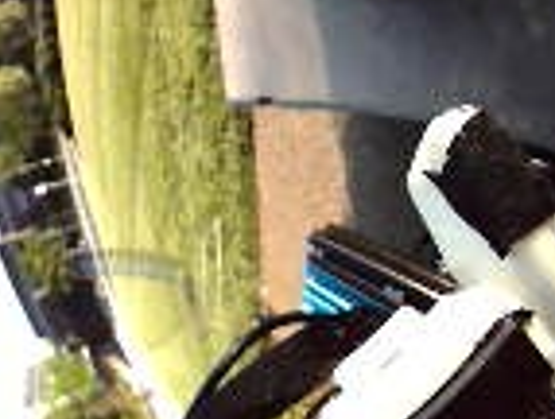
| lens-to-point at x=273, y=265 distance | 1.8 meters |
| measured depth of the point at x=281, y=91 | 0.6 meters |
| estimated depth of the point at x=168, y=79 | 2.1 meters |
